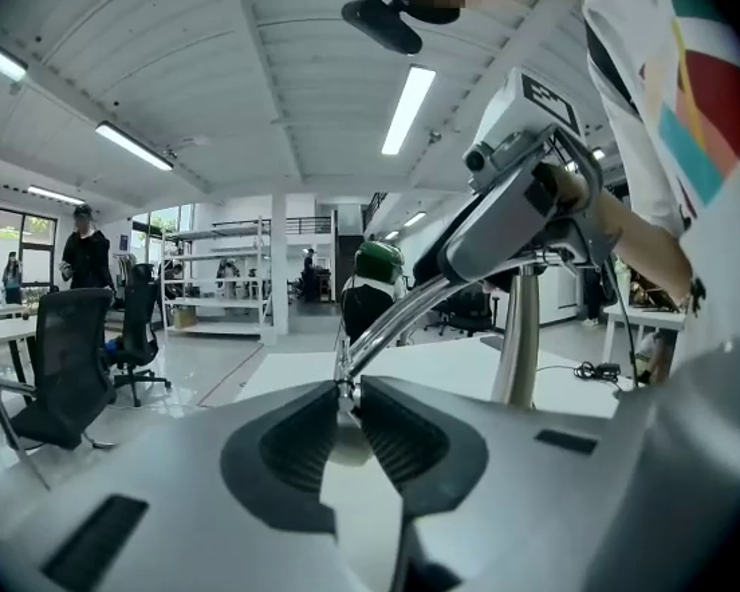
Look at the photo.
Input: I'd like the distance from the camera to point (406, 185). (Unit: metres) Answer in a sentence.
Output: From the look of it, point (406, 185) is 3.64 metres from the camera.
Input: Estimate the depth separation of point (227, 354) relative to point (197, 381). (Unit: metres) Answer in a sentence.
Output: Behind point (197, 381), at a greater camera distance, sits point (227, 354), by 0.69 metres.
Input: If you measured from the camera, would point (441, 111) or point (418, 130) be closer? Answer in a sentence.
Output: Checking point (441, 111) against point (418, 130), the one with less depth is point (441, 111).
